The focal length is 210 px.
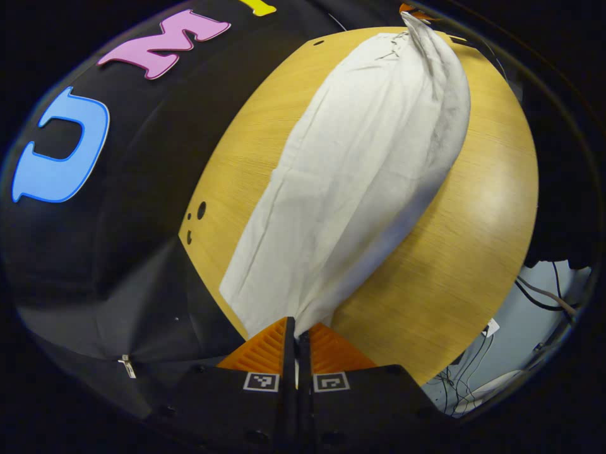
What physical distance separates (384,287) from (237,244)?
0.883 feet

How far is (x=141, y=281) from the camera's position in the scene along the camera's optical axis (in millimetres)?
480

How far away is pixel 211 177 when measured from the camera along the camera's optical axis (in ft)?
1.767

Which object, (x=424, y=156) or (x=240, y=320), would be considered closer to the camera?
(x=424, y=156)

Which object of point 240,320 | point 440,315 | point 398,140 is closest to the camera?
point 440,315

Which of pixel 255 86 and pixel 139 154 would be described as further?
pixel 255 86

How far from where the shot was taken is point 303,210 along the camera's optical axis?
0.273m

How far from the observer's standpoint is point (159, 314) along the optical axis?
50.0cm

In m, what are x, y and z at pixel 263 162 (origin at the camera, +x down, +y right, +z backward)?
(-0.155, -0.082, -0.398)

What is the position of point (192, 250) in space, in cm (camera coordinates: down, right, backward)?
(7.1, -30.6, -49.6)

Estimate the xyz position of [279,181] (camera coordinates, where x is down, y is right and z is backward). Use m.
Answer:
(-0.085, -0.038, -0.324)

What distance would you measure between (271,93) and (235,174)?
0.334m

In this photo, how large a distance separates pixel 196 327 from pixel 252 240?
0.529 meters

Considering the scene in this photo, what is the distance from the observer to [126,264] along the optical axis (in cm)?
45.2

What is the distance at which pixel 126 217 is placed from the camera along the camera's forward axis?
0.420 metres

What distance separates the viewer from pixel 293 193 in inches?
11.65

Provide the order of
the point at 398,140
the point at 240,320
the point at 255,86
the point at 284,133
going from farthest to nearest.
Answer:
1. the point at 255,86
2. the point at 284,133
3. the point at 240,320
4. the point at 398,140

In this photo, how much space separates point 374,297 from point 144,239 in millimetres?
652

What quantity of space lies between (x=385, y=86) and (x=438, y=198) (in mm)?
224

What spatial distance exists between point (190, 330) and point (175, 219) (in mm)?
444

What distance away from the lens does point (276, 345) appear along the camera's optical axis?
92 millimetres

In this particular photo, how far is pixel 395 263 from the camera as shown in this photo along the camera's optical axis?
0.186 metres

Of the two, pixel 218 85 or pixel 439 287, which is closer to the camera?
pixel 439 287
